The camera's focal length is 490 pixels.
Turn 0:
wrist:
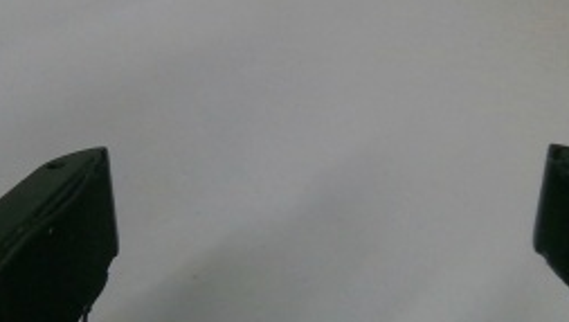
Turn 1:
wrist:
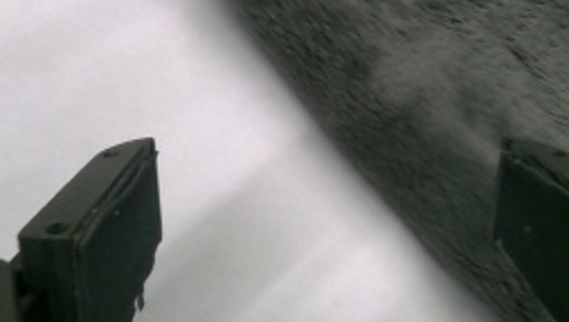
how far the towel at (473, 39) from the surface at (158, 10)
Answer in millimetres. Looks like 110 mm.
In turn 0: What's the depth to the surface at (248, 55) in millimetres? I'd say 185 mm.
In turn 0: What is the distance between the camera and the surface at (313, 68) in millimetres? The camera is 186 mm from the surface at (313, 68).
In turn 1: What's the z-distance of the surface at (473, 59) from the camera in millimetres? Close to 164 mm.
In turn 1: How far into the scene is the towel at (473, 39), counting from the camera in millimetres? The towel at (473, 39) sits about 169 mm away.
